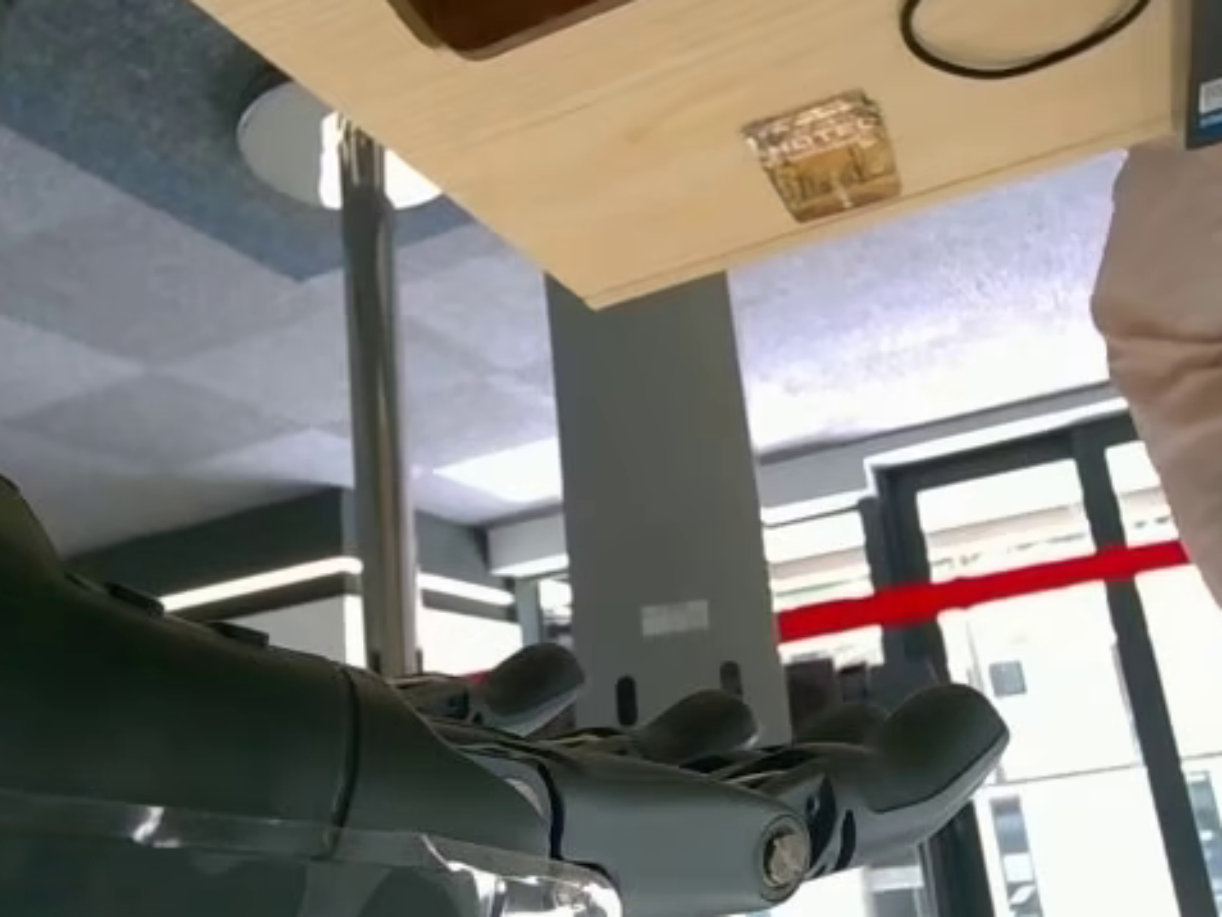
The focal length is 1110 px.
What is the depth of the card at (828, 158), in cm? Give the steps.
Real size ≈ 5.8 cm
Edge pixels: (768, 178), (890, 139)
Size in pixels = √((890 − 768)² + (178 − 139)²) = 128 px
Depth = focal length × real size / size in pixels = 1110 × 5.8 / 128 = 50.3 cm
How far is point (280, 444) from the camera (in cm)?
283.3
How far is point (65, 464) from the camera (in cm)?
280.2
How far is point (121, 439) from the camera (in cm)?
267.5
